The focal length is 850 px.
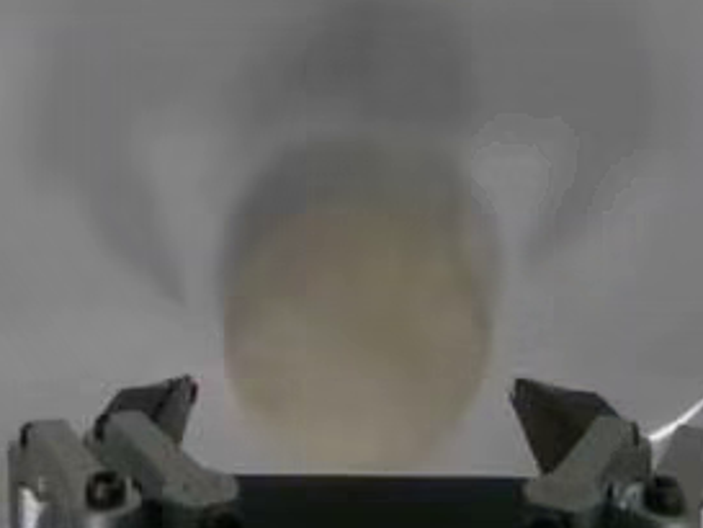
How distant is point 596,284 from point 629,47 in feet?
0.250

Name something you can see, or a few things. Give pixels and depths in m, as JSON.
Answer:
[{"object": "baozi", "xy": [359, 310], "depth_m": 0.263}, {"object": "plate", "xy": [1, 135], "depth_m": 0.234}]

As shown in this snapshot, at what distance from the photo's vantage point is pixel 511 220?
0.270 m

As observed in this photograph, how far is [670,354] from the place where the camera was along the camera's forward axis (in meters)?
0.285

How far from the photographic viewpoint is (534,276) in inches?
10.77

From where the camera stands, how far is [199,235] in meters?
0.251

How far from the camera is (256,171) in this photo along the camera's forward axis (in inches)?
9.83

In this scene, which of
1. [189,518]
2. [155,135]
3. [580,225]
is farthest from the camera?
[580,225]

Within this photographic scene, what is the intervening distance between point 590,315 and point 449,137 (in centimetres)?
7.4

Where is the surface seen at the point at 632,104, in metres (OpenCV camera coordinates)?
(0.089, -0.051, 0.269)

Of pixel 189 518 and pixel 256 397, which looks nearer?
pixel 189 518

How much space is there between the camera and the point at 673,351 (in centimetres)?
28.5

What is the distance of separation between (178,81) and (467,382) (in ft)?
0.424

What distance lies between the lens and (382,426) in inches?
10.64

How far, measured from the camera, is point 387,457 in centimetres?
27.2

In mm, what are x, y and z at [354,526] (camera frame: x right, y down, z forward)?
(0, 47, 155)

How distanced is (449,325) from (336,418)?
0.046 metres

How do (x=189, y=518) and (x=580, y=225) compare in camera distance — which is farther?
(x=580, y=225)
